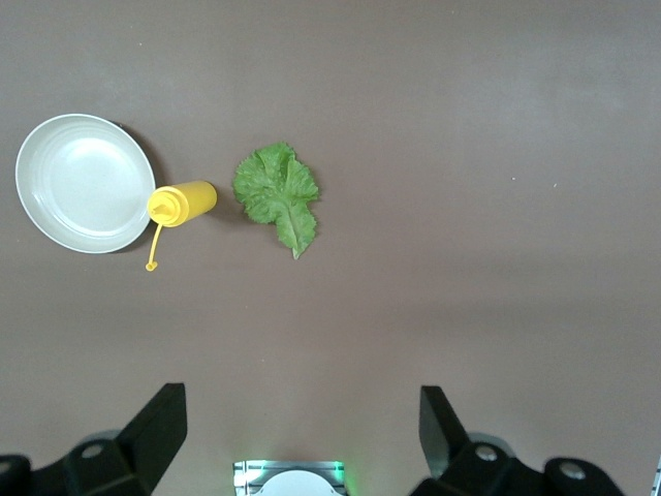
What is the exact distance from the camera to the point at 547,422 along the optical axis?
2.269 feet

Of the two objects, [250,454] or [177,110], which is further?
[250,454]

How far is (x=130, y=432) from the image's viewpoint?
11.6cm

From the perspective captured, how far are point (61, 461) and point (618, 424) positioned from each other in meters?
0.858

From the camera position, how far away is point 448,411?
5.00 inches

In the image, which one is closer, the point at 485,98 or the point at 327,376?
the point at 485,98

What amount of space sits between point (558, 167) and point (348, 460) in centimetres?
59.6

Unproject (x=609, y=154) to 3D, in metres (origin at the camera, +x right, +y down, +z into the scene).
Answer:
(0.413, -0.142, 0.591)

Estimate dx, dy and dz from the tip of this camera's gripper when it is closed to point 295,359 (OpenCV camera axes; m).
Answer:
(-0.051, 0.121, 0.497)

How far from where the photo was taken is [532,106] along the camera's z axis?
1.887 feet

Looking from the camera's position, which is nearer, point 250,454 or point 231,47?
point 231,47

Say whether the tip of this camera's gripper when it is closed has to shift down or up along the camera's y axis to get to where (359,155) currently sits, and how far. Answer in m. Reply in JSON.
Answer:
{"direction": "up", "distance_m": 0.198}

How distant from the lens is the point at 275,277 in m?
0.629

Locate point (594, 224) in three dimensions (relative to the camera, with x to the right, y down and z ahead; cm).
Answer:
(40.5, -3.9, 61.4)

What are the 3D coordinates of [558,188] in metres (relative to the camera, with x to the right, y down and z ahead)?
(0.341, -0.093, 0.601)

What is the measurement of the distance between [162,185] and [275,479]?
0.529 metres

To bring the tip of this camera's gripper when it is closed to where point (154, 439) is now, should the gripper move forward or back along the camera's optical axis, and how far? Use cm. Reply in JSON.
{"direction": "back", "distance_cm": 4.1}

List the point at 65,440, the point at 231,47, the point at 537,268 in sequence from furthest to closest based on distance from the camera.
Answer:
the point at 65,440
the point at 537,268
the point at 231,47

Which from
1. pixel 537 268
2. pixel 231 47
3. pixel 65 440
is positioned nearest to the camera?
pixel 231 47

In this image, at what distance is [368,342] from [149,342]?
35.8cm

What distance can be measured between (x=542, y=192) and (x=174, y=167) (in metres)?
0.555

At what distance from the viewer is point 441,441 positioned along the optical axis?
4.64 inches

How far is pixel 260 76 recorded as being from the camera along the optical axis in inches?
22.14

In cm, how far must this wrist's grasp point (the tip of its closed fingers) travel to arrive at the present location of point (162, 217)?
35.3

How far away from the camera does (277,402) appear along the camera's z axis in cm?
67.8

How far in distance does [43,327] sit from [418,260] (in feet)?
2.013

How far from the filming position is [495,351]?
0.660 meters
